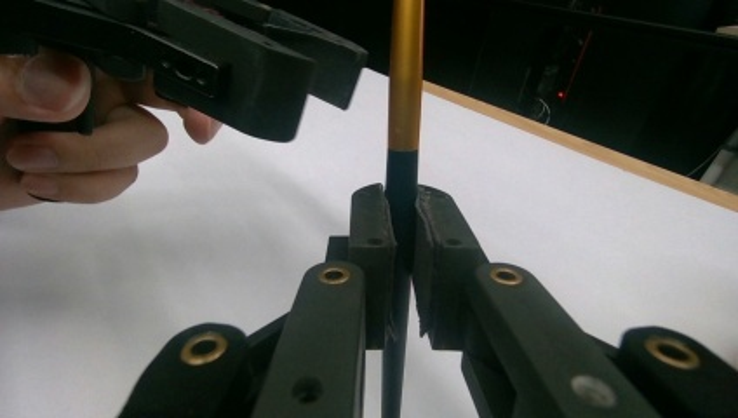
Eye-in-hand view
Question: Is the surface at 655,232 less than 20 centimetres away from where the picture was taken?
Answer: no

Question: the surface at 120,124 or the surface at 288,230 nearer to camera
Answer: the surface at 120,124

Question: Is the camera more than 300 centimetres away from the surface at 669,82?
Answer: no

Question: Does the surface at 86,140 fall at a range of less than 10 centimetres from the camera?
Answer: no

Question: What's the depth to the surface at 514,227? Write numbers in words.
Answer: twenty-eight centimetres

